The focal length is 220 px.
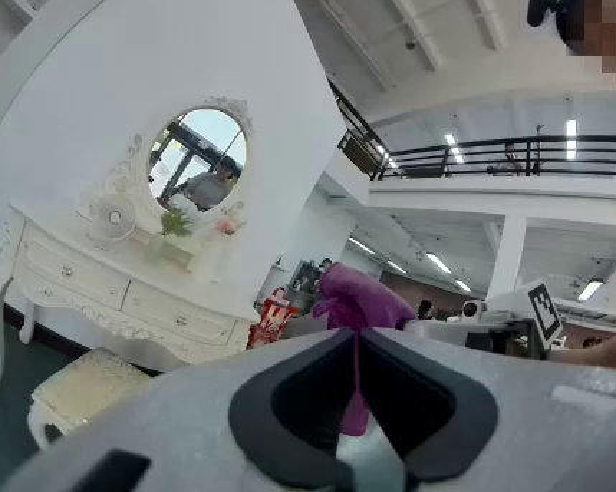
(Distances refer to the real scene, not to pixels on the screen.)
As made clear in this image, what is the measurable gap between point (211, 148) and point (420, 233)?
145.31 inches

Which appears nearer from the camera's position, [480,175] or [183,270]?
[183,270]

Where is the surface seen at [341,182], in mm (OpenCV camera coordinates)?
(456, -909, 2997)

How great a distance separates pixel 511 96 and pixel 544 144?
1.23m

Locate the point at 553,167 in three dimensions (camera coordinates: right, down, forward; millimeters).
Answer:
(2806, -887, 1422)

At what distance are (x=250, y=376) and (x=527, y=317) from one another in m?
0.22

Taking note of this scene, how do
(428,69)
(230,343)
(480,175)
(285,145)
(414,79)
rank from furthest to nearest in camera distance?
(414,79)
(428,69)
(480,175)
(285,145)
(230,343)

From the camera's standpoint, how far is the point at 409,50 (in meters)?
3.01

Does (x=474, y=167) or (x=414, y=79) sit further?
(x=414, y=79)

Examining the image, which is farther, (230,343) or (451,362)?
(230,343)

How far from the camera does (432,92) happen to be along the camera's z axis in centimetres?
306.6

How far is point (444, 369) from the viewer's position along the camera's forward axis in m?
0.06

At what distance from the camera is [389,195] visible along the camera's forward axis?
10.083 feet

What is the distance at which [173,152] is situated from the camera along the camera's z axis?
37.29 inches

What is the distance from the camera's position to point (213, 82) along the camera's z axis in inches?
35.64

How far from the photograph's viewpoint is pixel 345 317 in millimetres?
146

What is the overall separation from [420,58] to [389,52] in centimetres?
65.6

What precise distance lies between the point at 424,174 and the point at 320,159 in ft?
7.57

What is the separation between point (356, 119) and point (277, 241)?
3256 mm

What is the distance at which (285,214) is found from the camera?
4.204ft

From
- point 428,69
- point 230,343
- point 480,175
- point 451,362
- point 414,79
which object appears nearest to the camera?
point 451,362

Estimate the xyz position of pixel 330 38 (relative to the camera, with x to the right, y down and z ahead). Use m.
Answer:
(0.268, -4.395, 3.428)

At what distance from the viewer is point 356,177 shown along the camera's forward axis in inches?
124.21
